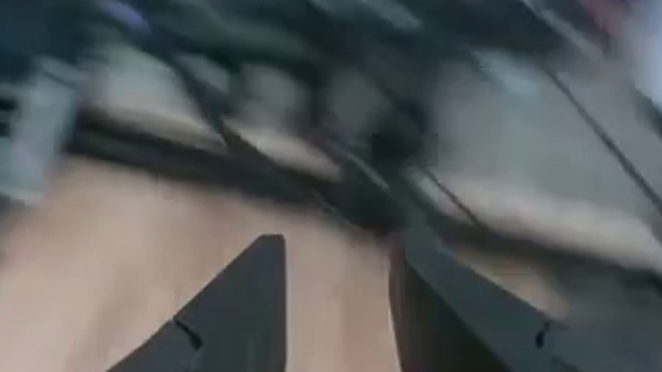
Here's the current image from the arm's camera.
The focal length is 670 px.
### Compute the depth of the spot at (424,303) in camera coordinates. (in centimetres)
The depth is 8.9 centimetres.

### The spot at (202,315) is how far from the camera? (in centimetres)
About 7.6 centimetres from the camera.

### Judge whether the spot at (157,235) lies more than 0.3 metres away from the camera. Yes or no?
Yes

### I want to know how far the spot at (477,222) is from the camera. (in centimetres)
Roughly 82.3 centimetres from the viewpoint.

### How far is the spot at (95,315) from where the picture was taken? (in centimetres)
Somewhere near 53.9 centimetres.

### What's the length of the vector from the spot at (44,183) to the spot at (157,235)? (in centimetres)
About 13.8 centimetres apart.

